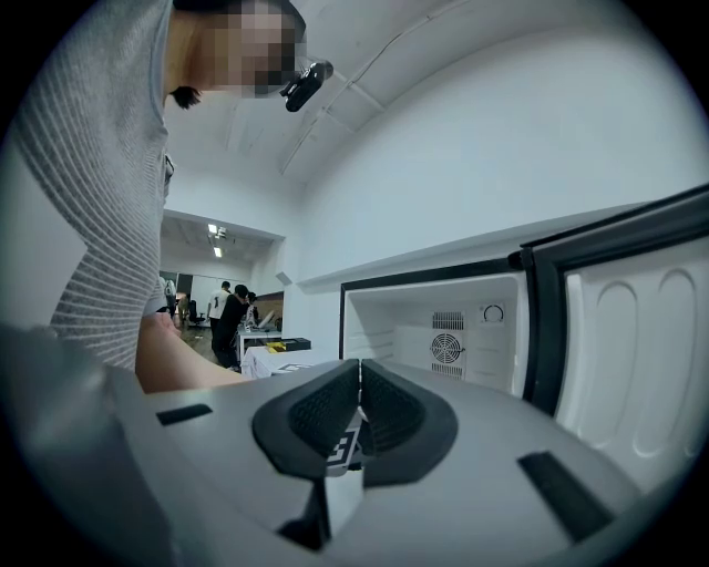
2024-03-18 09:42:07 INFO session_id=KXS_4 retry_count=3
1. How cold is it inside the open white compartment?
Can't tell from the photo.
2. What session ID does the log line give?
The session ID is KXS_4.
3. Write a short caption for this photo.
A gripper beside an open mini fridge
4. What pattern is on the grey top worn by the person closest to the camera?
It has thin, light curved lines running across the grey fabric.
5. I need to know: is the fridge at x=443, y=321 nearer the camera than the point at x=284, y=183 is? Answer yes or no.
yes
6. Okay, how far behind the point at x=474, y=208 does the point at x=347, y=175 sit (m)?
0.886
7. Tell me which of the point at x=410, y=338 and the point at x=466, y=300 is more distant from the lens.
point at x=410, y=338
